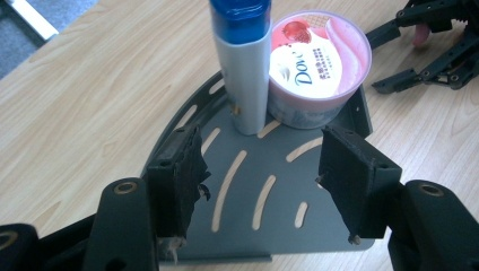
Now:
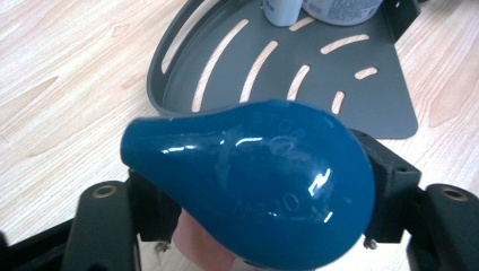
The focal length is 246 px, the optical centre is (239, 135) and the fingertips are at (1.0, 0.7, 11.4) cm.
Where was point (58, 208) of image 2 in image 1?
out of view
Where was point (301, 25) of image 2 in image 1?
[267, 131]
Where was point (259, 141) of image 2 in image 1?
out of view
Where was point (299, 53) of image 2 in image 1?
[266, 162]
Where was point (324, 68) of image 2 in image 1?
[289, 177]
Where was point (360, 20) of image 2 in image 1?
[323, 124]
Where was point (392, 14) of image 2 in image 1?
[354, 115]
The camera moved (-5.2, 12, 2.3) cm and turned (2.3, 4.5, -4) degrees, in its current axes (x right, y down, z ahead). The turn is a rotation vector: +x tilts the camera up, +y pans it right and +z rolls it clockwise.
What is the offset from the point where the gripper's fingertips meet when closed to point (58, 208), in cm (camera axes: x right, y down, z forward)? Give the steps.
In image 1: out of view, so can't triangulate
Depth by eye ~ 18.3 cm
Right of the camera ~ -13.7 cm
Down from the camera ~ 5.5 cm
Offset = (right, down, depth) - fingertips = (-13.7, 5.5, 18.3) - (1.0, 0.7, 11.4) = (-14.7, 4.8, 6.9) cm
Between the fingers? no
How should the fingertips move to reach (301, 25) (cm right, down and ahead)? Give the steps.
In image 1: (267, 131)
Lens distortion: small
Without the rotation = (267, 131) rotated by (-2.3, -4.5, 4) degrees = (247, 142)
Parallax in y = 142 - 25 = 117 px
Pixels from centre = 142 - 135 = 7 px
Depth = (focal length * move down - pixels from centre * move ahead) / parallax = (246 * 12 - 7 * 2.3) / 117 = (2952 - 16.1) / 117 = 2935.9 / 117 = 25.1 cm
Right of the camera = (x - centre x) * depth / focal length = (301 - 239) * 25.1 / 246 = 6.3 cm
Down from the camera = (y - centre y) * depth / focal length = (25 - 135) * 25.1 / 246 = -11.2 cm
Offset = (right, down, depth) - fingertips = (6.3, -11.2, 25.1) - (1.0, 0.7, 11.4) = (5.3, -11.9, 13.7) cm
Between the fingers? no
